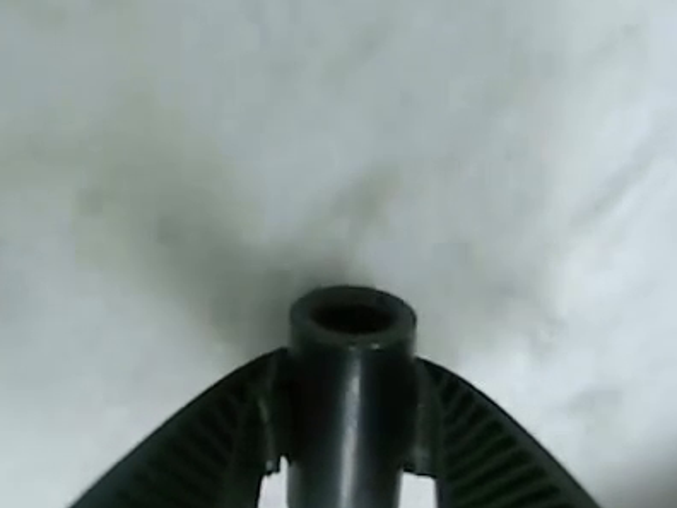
1. Camera-to-short black sleeve at (x=349, y=425) range?
Approximately 11.0 cm
2. Distance of the spot at (x=611, y=35) from the lens?
Approximately 9.9 cm
3. What's the camera depth reading for the spot at (x=429, y=495)?
Approximately 13.0 cm
4. What's the distance to the spot at (x=349, y=272) from the camera position?
Approximately 11.5 cm
5. Figure out whether the spot at (x=86, y=438) or the spot at (x=491, y=190) is nearer the camera.
The spot at (x=491, y=190)
6. what is distance between the spot at (x=286, y=240) and the short black sleeve at (x=349, y=425)
Approximately 2.8 cm
